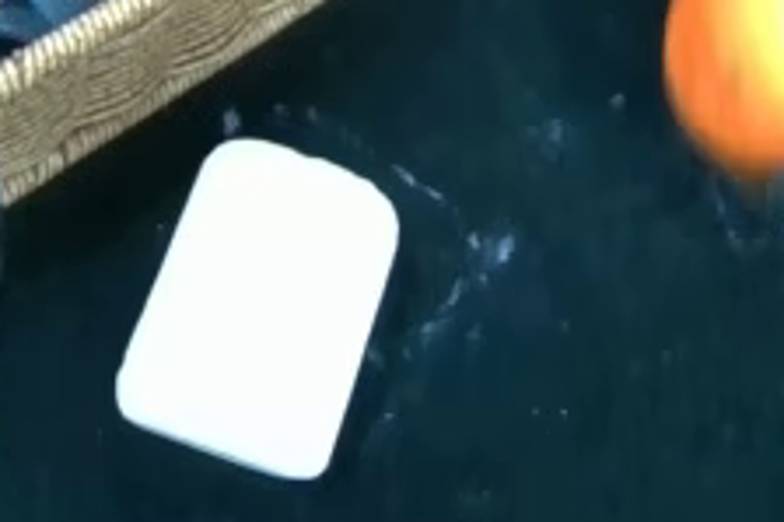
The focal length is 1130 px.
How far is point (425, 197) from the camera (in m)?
0.35
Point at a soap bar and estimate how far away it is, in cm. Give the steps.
Position in the image: (243, 366)
Edge pixels: (211, 454), (315, 160)
Size in the image = sqrt((315 - 211)^2 + (454 - 160)^2) = 312 px
Actual size: about 8.5 cm
Depth = focal length * actual size / size in the image = 1130 * 8.5 / 312 = 30.8 cm
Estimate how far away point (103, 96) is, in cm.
31.3
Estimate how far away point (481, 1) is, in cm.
37.6
